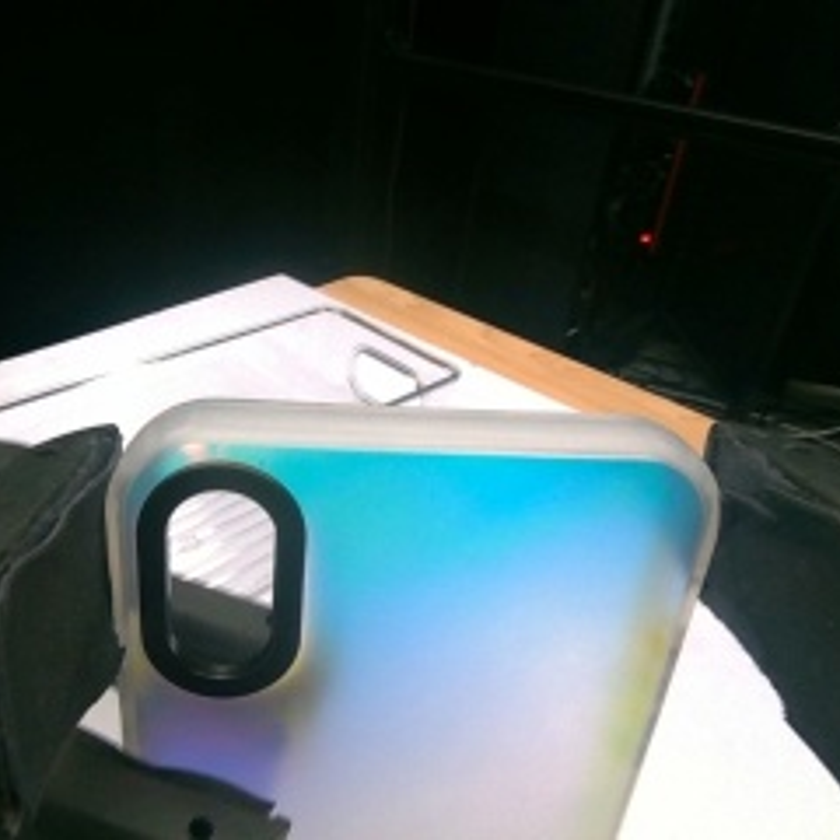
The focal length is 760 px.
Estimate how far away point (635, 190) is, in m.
1.873
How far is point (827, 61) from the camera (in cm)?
151.1
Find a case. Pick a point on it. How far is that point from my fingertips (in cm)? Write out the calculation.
Where the fingertips would meet: at (401, 463), depth ≈ 11.2 cm
Case: at (432, 705), depth ≈ 8.6 cm
Ahead = object depth − fingertip depth = 8.6 − 11.2 = -2.6 cm
Right of the fingertips ≈ 0.1 cm
Down from the fingertips ≈ 2.6 cm
Total distance = √(ahead² + right² + down²) = √((-2.6)² + 0.1² + 2.6²) = 3.7 cm
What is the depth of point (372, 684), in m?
0.085
